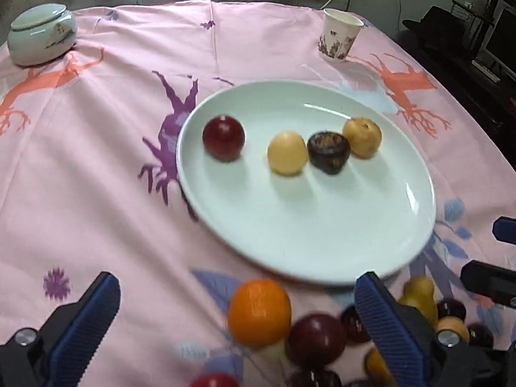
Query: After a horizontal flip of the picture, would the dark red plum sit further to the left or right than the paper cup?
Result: Right.
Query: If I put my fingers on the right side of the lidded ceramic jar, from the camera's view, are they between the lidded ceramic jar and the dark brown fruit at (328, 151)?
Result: Yes.
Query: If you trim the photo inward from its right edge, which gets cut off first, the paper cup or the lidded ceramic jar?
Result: The paper cup.
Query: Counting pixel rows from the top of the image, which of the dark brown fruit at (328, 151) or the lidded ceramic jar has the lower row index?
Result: The lidded ceramic jar.
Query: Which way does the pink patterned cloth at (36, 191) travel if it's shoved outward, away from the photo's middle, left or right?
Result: Left.
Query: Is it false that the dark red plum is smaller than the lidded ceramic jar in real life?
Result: No.
